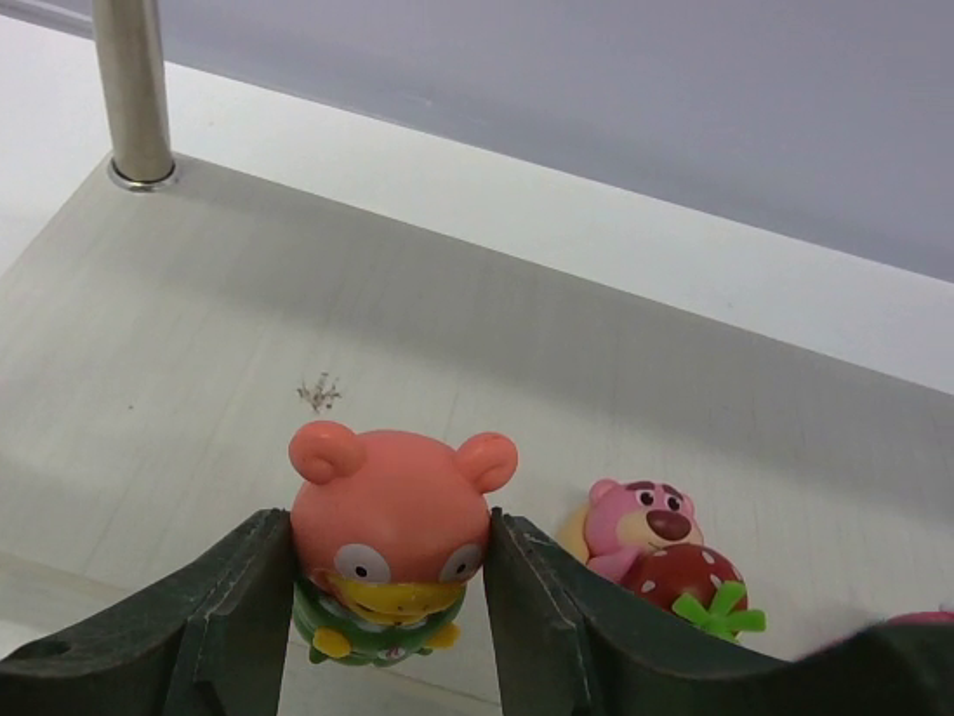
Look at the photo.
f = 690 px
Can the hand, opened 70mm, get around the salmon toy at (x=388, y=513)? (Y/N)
Y.
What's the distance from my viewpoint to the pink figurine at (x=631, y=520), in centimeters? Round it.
20cm.
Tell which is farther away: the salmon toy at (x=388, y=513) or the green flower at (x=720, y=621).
The green flower.
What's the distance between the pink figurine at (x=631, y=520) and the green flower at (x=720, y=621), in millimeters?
40mm.
